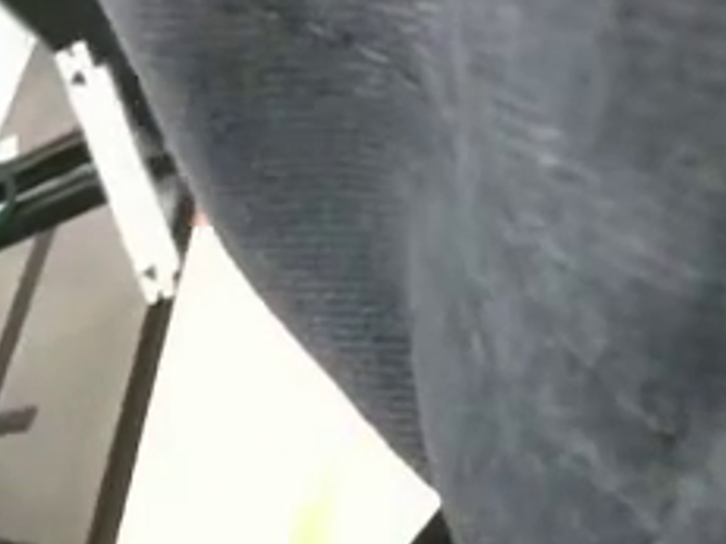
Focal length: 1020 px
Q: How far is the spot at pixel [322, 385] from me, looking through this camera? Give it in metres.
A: About 0.487 metres from the camera.
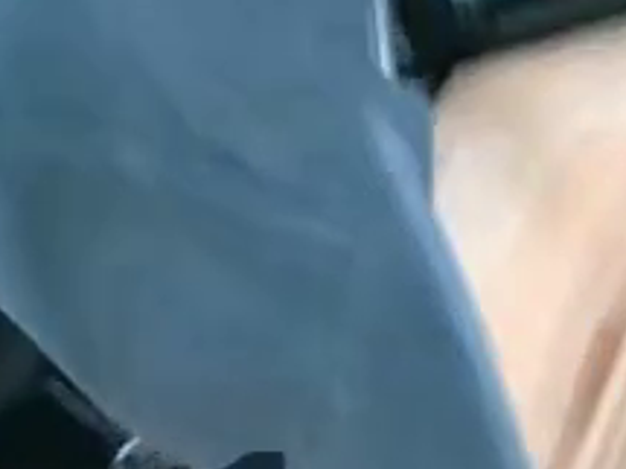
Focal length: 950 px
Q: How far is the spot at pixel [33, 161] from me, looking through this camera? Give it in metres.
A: About 0.147 metres from the camera.
